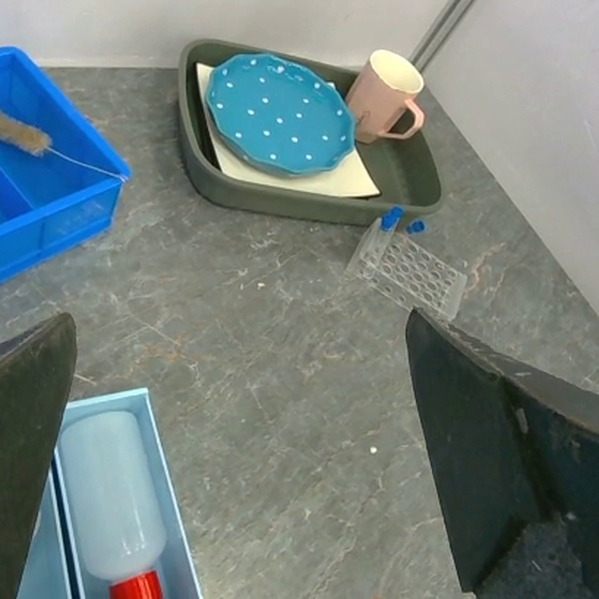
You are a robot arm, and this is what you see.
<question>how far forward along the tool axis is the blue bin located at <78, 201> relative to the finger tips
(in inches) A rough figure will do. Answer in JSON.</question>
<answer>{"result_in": 11}</answer>
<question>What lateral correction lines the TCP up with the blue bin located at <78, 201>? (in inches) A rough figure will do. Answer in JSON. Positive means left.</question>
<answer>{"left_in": 6}</answer>
